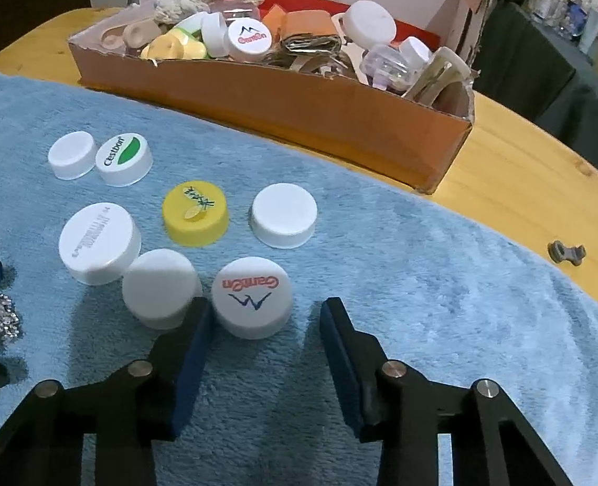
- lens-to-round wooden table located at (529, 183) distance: 205 mm
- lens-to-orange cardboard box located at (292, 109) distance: 157 mm
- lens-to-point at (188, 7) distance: 170 mm
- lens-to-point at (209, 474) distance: 90 mm
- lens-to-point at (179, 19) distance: 176 mm
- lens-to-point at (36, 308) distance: 109 mm
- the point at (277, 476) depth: 93 mm
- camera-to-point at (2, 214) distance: 129 mm
